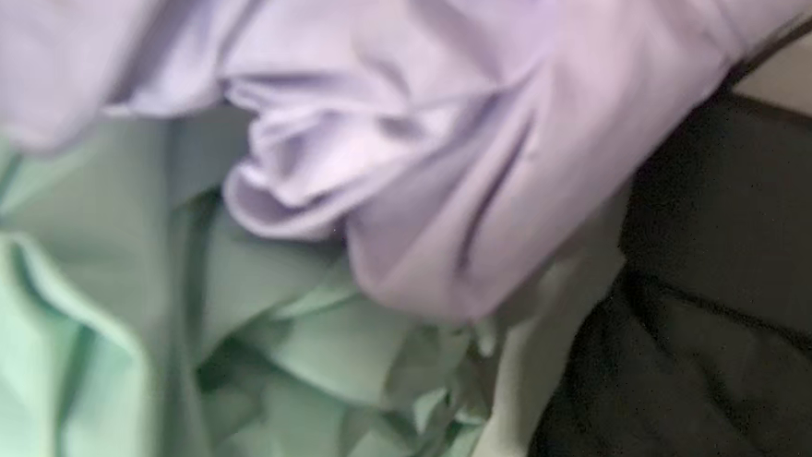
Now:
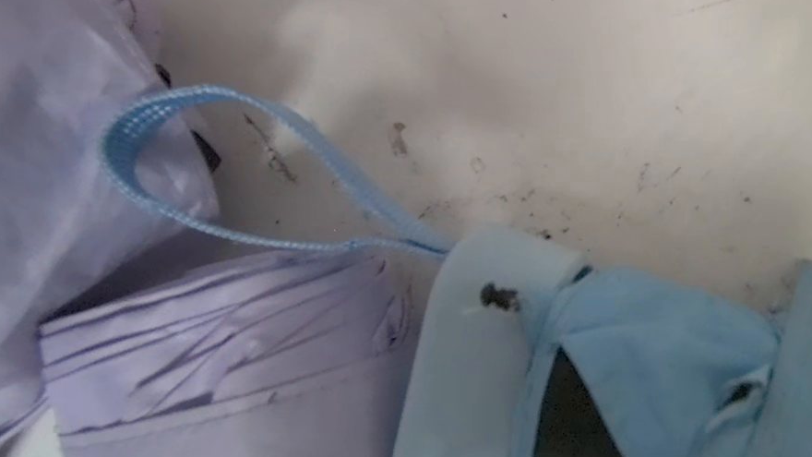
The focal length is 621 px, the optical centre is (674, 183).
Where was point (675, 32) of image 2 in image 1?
out of view
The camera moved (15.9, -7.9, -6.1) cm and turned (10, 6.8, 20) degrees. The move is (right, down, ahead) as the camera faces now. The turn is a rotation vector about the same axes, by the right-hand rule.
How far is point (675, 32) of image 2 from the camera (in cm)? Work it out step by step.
Same point in image 1: out of view, so can't triangulate
Depth by eye ≈ 14.7 cm
